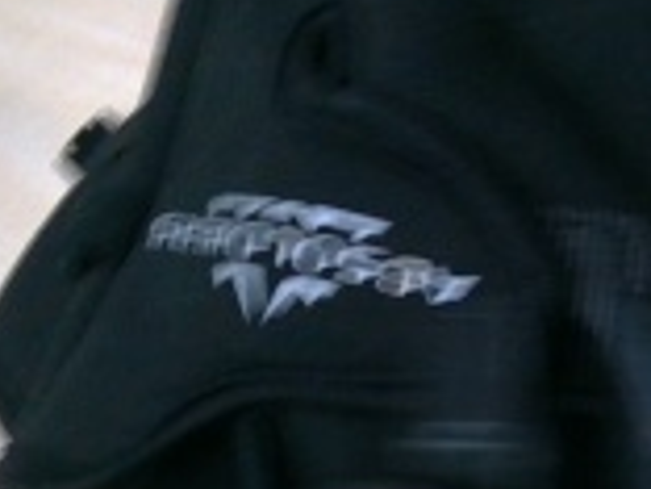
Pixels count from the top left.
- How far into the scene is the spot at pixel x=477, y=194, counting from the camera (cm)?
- I'd say 10.3 centimetres.
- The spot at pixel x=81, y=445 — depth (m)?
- Approximately 0.118 metres.
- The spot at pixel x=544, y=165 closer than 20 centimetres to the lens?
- yes
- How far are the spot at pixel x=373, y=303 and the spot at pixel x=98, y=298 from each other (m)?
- Just about 0.065 metres.
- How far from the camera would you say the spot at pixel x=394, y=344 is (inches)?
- 3.9 inches from the camera.
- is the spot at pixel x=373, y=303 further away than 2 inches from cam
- yes
